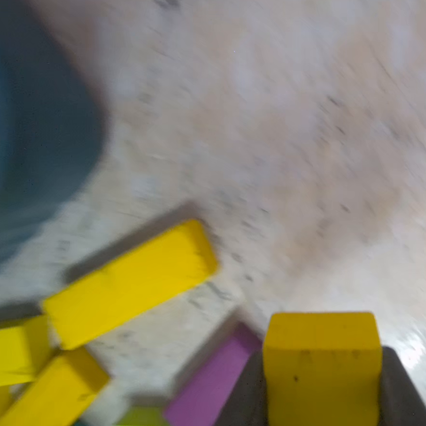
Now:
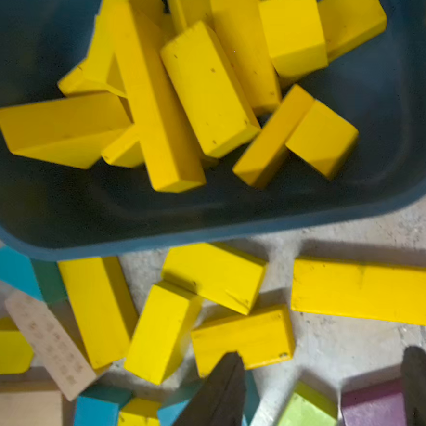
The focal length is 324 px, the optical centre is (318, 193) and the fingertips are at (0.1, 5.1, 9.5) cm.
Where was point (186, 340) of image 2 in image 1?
out of view
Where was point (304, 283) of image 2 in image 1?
[62, 318]
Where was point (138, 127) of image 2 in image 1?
out of view
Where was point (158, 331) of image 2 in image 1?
out of view
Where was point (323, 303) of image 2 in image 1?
[92, 326]
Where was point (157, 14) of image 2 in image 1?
out of view
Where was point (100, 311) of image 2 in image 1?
out of view
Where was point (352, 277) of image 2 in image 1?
[101, 283]
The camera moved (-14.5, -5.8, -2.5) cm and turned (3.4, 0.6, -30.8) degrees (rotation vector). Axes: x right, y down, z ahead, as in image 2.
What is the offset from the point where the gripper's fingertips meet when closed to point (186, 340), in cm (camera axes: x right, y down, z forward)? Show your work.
Match in image 1: out of view, so can't triangulate
Depth ~ 20.4 cm
Right of the camera ~ -8.4 cm
Down from the camera ~ 8.7 cm
Offset = (right, down, depth) - fingertips = (-8.4, 8.7, 20.4) - (0.1, 5.1, 9.5) = (-8.5, 3.6, 10.9) cm
If I closed now, would that point be between the fingertips? no
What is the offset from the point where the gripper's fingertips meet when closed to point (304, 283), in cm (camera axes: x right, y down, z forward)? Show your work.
Match in image 1: (62, 318)
Lens distortion: small
Without the rotation = (62, 318) rotated by (-3.4, -0.6, 30.8) degrees = (20, 186)
Parallax in x = 20 - 304 = -284 px
Pixels from centre = 20 - 318 = -298 px
Depth = (focal length * move right - pixels from centre * move ahead) / parallax = (324 * (-14.5) - (-298) * (-2.5)) / (-284) = (-4698 - 745) / (-284) = -5443 / (-284) = 19.2 cm
Right of the camera ~ -0.8 cm
Down from the camera ~ 5.0 cm
Offset = (right, down, depth) - fingertips = (-0.8, 5.0, 19.2) - (0.1, 5.1, 9.5) = (-0.9, -0.1, 9.7) cm
If I closed now, would that point be between the fingertips? no
